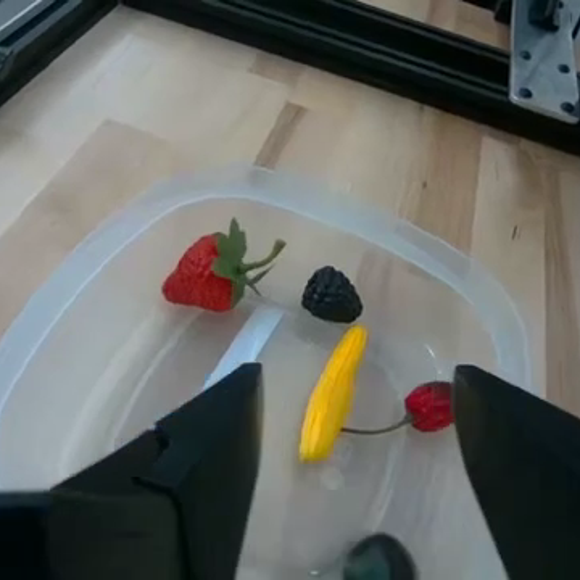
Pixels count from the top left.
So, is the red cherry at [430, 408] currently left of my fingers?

Nope

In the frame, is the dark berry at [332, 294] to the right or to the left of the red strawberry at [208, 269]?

right

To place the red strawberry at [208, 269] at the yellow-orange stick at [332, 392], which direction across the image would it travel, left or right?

right

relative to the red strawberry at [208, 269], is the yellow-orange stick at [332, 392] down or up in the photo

down

